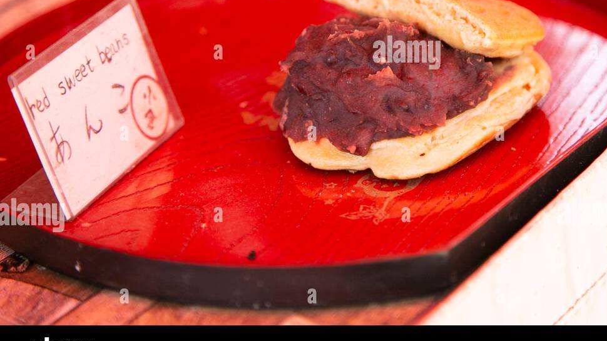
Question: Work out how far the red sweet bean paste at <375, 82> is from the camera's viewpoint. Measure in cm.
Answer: 49.3

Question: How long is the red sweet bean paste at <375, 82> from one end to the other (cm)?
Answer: 7.3

